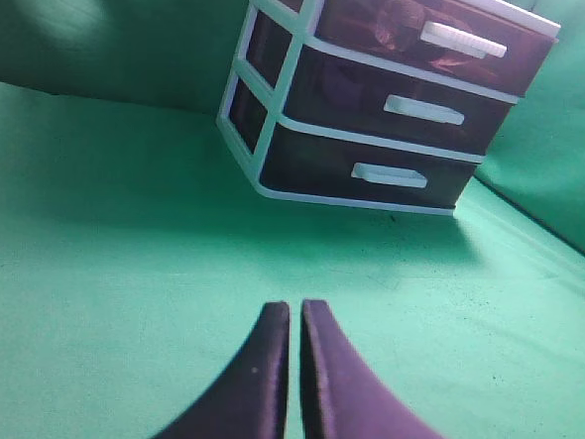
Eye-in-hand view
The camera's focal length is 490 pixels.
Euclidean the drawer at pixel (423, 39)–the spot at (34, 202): 17.4 inches.
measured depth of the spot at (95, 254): 16.3 inches.
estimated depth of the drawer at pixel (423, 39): 21.8 inches.
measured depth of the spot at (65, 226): 17.0 inches.
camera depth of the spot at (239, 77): 27.5 inches.
